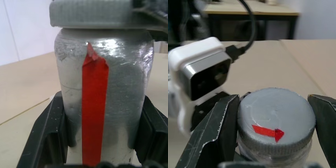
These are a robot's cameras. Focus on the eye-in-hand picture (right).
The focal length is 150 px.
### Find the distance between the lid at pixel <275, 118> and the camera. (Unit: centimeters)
approx. 8.2 cm

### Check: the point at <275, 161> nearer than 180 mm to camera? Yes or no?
yes

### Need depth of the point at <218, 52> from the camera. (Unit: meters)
approx. 0.134 m

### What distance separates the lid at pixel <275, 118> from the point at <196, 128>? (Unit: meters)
approx. 0.039 m

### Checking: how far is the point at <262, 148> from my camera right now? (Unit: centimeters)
approx. 7.4 cm

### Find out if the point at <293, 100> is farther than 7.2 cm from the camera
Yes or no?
yes

